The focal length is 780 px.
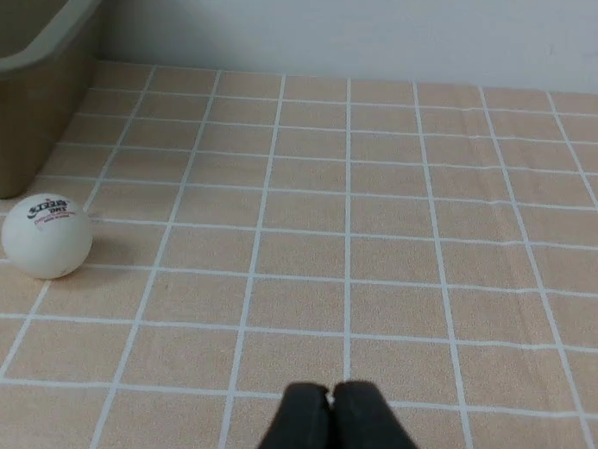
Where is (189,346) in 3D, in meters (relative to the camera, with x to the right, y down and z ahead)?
(-0.048, 0.053, 0.341)

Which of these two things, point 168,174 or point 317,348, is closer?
point 317,348

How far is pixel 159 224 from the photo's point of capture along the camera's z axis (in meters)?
0.416

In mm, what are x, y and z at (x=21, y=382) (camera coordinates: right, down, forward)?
(-114, 65, 321)

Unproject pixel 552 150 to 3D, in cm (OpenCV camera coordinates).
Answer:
(16.2, -4.7, 49.9)

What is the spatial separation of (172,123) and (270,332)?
8.28 inches

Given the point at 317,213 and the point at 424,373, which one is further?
the point at 317,213

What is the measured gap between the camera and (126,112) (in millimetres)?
524

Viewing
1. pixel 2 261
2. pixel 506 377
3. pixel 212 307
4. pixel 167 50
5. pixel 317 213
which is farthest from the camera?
pixel 167 50

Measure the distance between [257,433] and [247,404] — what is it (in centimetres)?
1.5

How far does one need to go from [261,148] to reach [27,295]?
180 mm

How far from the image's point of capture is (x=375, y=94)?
22.04 inches

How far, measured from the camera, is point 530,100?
0.559m

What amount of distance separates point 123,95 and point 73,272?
7.79 inches

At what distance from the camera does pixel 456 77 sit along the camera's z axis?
0.577 m

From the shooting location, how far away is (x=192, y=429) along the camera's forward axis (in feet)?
0.992

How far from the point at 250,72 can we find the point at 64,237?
0.886ft

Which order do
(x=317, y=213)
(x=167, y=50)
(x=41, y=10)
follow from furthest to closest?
1. (x=167, y=50)
2. (x=41, y=10)
3. (x=317, y=213)

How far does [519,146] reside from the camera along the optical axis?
50.2 cm

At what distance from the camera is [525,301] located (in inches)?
14.69

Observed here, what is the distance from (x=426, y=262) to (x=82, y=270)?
6.74 inches

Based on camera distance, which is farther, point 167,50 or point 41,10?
point 167,50

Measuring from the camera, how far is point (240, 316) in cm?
35.8
